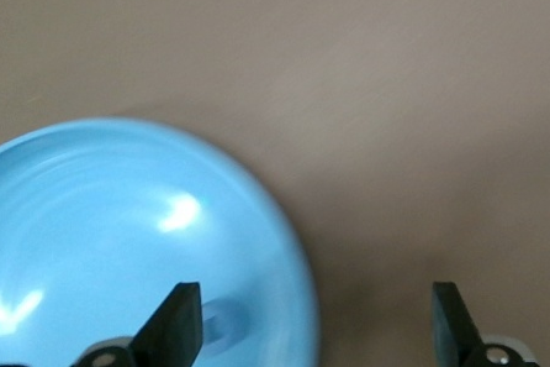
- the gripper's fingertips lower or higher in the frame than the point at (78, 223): lower
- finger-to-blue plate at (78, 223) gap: 14 centimeters
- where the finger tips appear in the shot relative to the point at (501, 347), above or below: above
